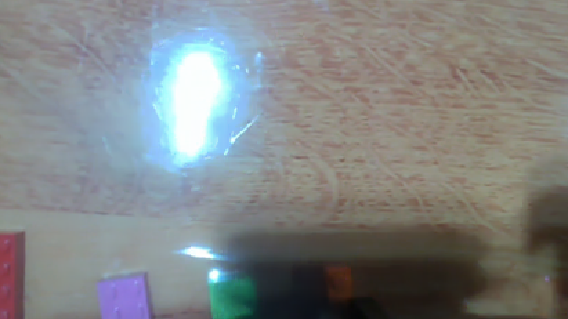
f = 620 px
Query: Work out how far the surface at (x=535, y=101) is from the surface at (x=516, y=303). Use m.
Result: approximately 0.074 metres
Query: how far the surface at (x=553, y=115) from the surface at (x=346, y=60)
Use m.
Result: approximately 0.078 metres
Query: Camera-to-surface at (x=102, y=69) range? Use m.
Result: approximately 0.217 metres
